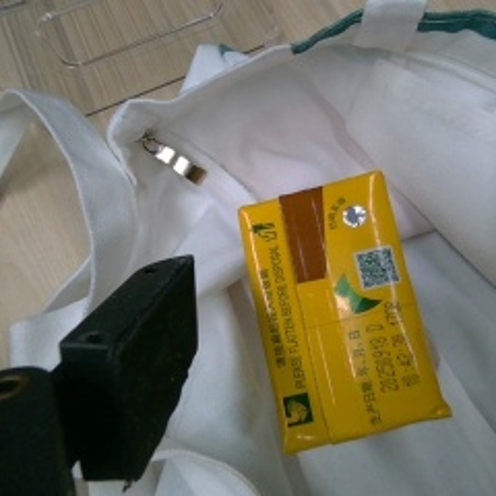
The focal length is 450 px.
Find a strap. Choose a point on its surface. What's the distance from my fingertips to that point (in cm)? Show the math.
Where the fingertips would meet: at (346, 282), depth ≈ 11.2 cm
Strap: at (395, 36), depth ≈ 19.1 cm
Forward = object depth − fingertip depth = 19.1 − 11.2 = 7.9 cm
Right of the fingertips ≈ 2.7 cm
Down from the fingertips ≈ -9.9 cm
Total distance = √(forward² + right² + down²) = √(7.9² + 2.7² + (-9.9)²) = 13.0 cm
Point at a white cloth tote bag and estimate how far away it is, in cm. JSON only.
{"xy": [441, 98], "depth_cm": 20.2}
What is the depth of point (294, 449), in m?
0.104
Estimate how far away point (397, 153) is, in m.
0.212
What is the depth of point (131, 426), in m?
0.067
